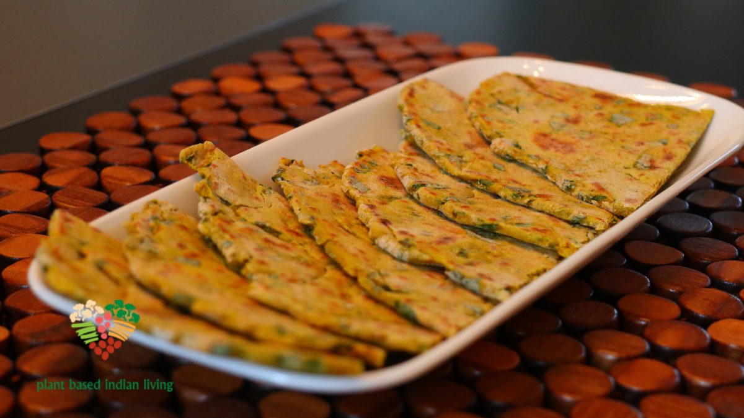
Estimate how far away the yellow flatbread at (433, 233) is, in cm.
66.3
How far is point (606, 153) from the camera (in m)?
0.754
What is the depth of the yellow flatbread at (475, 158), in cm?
72.8
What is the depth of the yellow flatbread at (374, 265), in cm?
64.7
